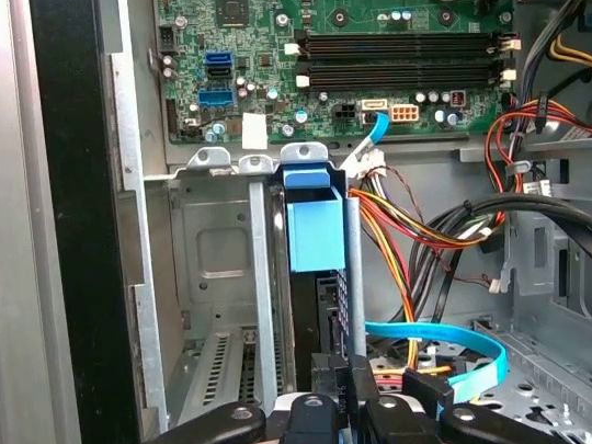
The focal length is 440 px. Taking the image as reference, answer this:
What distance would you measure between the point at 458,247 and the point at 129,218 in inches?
7.55

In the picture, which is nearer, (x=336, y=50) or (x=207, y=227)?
(x=336, y=50)

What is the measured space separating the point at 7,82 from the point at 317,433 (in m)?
0.317

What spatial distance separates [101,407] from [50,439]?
0.236 meters

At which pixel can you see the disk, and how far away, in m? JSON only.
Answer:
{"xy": [329, 312], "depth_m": 0.172}

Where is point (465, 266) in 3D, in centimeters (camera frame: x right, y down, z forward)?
(13.3, 3.5, 33.4)

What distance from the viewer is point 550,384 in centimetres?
23.5

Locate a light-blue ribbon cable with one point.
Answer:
(460, 336)

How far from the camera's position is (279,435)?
0.335ft

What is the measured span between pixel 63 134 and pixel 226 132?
0.162 meters

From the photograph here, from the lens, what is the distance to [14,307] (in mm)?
314

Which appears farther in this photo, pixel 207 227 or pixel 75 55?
pixel 207 227

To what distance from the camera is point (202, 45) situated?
0.285 meters

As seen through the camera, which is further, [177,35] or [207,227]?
[207,227]

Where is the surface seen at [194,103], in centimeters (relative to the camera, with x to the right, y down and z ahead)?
(-6.7, -7.9, 28.9)

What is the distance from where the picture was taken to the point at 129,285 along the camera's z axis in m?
0.149

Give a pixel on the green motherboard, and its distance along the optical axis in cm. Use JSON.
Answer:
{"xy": [334, 34], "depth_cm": 28.7}

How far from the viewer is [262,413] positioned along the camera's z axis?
10.5 centimetres

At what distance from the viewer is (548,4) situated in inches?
12.13

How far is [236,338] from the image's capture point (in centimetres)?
30.3
